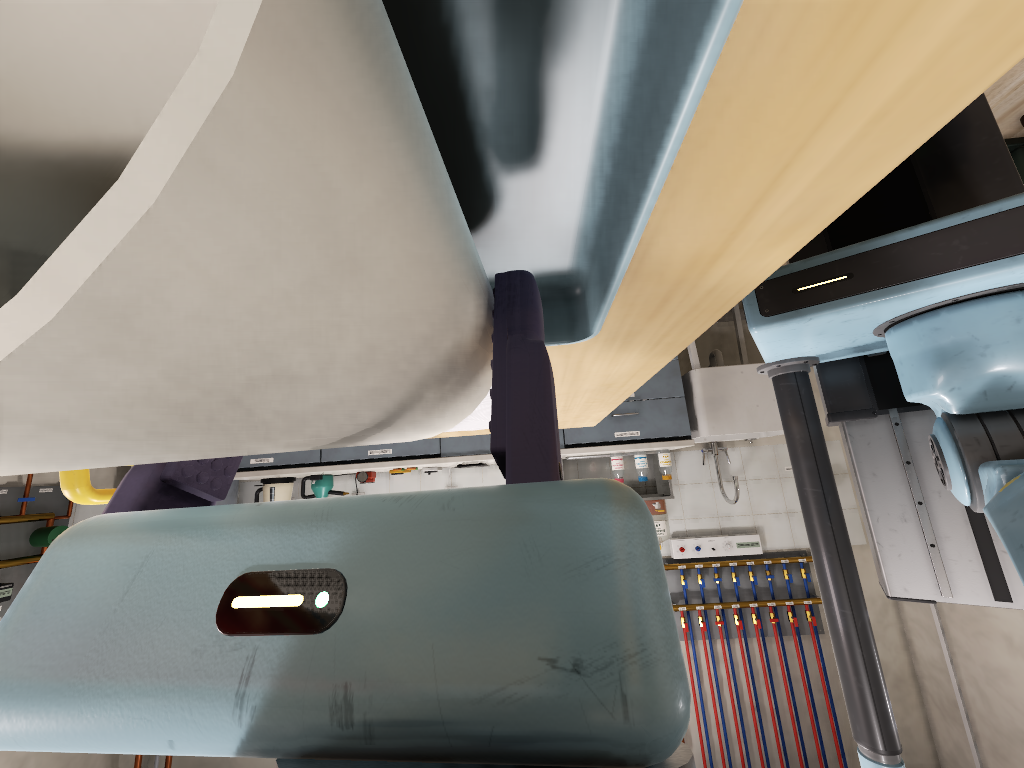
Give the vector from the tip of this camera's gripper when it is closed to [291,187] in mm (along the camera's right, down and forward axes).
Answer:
(-13, 11, -85)

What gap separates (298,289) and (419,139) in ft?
0.089

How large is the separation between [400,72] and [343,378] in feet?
0.121

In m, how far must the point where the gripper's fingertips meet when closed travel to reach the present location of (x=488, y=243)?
0.033

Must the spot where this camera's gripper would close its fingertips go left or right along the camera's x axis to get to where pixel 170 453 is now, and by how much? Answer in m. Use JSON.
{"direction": "left", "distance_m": 0.035}

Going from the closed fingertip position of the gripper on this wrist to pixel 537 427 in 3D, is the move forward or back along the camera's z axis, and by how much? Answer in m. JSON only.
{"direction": "back", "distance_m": 0.038}

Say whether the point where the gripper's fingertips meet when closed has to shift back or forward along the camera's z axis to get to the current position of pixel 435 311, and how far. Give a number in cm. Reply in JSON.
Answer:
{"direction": "back", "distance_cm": 5.2}

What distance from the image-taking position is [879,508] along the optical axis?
0.620m

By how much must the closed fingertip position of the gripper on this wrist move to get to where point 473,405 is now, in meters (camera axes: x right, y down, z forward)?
(-0.008, 0.033, 0.006)

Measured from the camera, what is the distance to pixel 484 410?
0.497 m

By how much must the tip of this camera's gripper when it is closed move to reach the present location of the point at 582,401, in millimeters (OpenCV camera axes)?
(92, 48, 370)

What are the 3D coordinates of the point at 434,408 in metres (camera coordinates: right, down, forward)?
(-0.018, 0.006, 0.093)

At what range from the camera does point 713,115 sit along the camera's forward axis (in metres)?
0.098

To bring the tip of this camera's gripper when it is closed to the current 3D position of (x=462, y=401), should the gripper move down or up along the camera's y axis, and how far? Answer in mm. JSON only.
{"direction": "down", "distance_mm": 31}

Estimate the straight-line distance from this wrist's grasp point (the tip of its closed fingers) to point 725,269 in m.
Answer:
0.121

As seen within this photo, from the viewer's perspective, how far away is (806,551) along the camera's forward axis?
7.417ft

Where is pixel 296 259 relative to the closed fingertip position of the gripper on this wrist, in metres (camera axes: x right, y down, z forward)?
(-0.015, 0.016, -0.082)

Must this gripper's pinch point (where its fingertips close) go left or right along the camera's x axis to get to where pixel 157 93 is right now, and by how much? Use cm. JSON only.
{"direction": "left", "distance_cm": 6.2}

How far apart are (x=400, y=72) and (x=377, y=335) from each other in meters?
0.030

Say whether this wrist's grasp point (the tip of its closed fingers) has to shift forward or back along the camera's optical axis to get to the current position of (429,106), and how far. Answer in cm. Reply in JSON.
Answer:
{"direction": "back", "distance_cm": 2.9}
